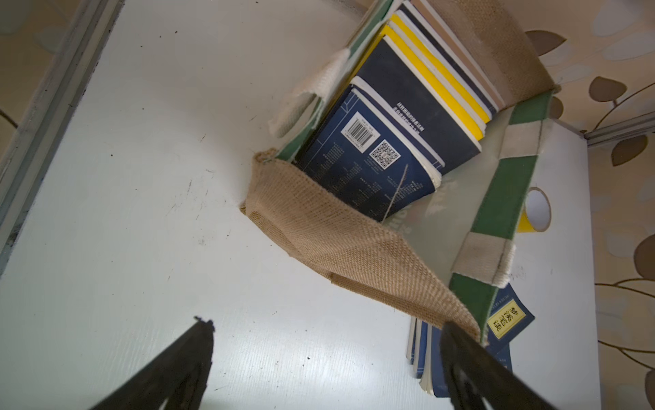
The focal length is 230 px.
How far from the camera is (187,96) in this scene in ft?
1.09

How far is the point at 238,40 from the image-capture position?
0.37 m

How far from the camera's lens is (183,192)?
315 mm

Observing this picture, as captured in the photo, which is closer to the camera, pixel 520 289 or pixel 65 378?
pixel 65 378

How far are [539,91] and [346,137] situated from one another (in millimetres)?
195

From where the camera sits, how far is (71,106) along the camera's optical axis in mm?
294

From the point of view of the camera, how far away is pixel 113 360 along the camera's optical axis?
268mm

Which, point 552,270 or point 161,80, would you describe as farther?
point 552,270

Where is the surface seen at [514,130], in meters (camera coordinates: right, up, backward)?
(0.186, 0.069, -0.225)

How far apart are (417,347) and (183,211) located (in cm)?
41.3

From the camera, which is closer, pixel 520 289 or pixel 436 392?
pixel 436 392

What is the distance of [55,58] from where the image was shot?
12.46 inches

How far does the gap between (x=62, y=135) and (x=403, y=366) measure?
57.5 cm

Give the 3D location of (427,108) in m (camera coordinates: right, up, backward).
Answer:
(0.101, 0.090, -0.227)

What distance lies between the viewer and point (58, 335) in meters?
0.26

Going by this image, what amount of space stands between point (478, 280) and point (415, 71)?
18.0 cm

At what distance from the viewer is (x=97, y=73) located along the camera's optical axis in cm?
30.2
